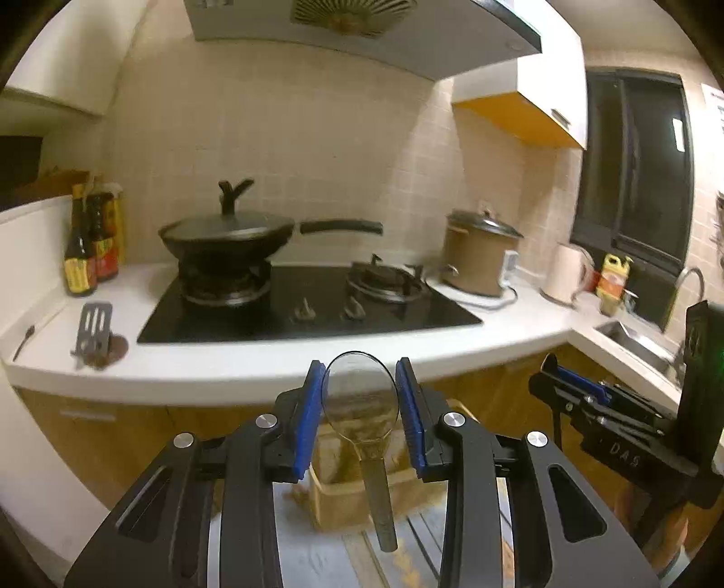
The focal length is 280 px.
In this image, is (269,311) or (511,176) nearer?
(269,311)

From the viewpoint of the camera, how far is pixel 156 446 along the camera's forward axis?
34.2cm

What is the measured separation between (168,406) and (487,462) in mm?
439

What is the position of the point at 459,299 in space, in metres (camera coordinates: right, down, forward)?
(0.277, -0.003, 0.752)

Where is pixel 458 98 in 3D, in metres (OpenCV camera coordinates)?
(0.371, -0.772, 0.813)

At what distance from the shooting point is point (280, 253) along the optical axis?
87.5 cm

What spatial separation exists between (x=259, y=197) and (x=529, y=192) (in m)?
1.202

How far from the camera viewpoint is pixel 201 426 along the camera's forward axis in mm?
362

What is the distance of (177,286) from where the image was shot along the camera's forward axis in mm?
550

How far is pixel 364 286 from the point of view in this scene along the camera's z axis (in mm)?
696

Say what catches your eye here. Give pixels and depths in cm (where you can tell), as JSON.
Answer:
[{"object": "white counter", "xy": [272, 358], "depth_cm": 39.2}, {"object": "slotted metal spatula", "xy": [93, 328]}, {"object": "sink", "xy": [634, 339]}, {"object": "white kettle", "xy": [566, 274], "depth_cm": 85.7}, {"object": "brown slow cooker", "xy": [478, 256], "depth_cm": 77.8}, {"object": "black hob", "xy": [312, 303]}]

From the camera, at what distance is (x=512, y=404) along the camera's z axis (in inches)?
29.69

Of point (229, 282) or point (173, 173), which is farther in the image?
point (173, 173)

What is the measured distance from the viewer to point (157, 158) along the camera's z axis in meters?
0.593

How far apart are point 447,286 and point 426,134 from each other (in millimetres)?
573

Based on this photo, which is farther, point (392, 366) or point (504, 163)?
point (504, 163)

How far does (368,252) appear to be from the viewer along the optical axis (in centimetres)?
99.0

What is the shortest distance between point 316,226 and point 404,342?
0.287 meters
